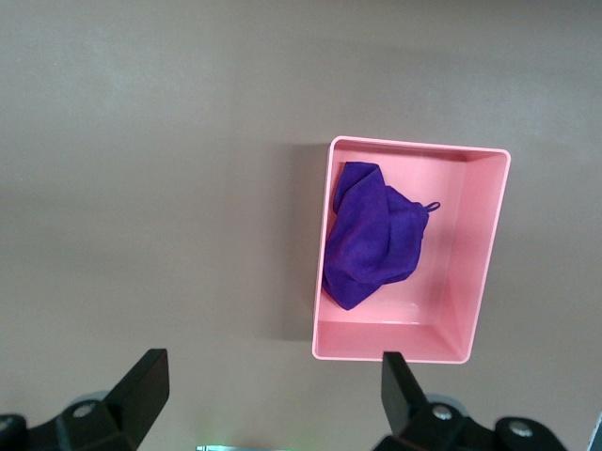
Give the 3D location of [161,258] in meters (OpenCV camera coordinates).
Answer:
(-0.231, 0.052, 0.591)

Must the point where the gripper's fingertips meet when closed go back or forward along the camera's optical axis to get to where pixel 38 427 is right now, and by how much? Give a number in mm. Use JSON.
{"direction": "back", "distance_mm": 56}

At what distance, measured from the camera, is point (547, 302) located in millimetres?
644

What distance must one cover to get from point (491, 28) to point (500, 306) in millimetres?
455

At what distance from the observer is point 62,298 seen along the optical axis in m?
0.60

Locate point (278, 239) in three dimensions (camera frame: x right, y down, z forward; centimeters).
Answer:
(-4.0, 2.0, 59.4)

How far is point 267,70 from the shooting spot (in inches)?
20.99

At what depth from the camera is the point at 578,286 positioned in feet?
2.10

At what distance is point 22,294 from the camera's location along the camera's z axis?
0.59 metres

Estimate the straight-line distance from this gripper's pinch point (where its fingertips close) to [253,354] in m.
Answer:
0.51

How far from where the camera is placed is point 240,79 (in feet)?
1.75

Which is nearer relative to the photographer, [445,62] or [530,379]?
[445,62]

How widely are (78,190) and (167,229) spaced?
0.15m

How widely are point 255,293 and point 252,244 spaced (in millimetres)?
86

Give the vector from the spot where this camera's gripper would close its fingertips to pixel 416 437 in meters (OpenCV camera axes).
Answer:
(0.040, -0.005, -0.070)

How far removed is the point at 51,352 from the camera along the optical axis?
0.62 m

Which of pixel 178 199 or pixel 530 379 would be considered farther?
pixel 530 379

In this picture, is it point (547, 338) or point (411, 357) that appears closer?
point (411, 357)

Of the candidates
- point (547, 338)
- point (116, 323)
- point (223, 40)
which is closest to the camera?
point (223, 40)

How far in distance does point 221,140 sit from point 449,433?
0.52 metres

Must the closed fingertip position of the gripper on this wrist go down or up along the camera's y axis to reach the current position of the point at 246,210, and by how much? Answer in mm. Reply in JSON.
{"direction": "up", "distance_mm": 85}

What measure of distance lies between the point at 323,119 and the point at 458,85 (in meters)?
0.21

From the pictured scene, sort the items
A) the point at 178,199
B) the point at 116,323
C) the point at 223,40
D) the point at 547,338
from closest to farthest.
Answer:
the point at 223,40 < the point at 178,199 < the point at 116,323 < the point at 547,338

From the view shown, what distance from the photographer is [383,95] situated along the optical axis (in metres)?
0.55

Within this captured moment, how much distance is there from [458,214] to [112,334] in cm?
61.8

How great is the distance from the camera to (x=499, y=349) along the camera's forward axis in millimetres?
662

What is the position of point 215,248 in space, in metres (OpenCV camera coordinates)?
(-0.142, 0.035, 0.592)
